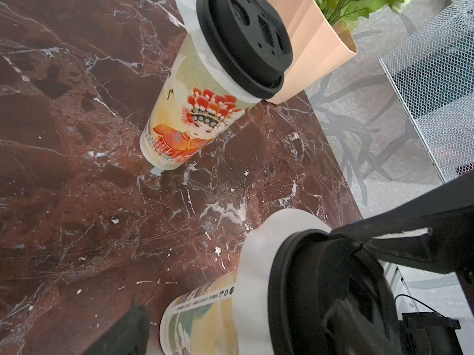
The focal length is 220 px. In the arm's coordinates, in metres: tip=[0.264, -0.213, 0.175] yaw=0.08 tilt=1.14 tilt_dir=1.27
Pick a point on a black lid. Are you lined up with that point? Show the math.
Black lid: at (311, 301)
Going straight down, the gripper lands at: (126, 323)
Gap right in the picture ≈ 0.022 m
Gap up in the picture ≈ 0.004 m
Picture right, in the arm's axes = (cos(yaw), sin(yaw)) = (cos(0.08), sin(0.08)) = (0.997, 0.080)
Picture up, in the arm's axes = (-sin(yaw), cos(yaw)) = (-0.080, 0.997)
Move = gap right × picture right + gap up × picture up = 0.022 × (0.997, 0.080) + 0.004 × (-0.080, 0.997) = (0.022, 0.006) m
Goal = tip + move = (0.264, -0.213) + (0.022, 0.006) = (0.286, -0.207) m
Distance to move = √(0.022² + 0.006²) = 0.023 m
Lined up (within 0.02 m)? 0.023 ≥ 0.02, so no
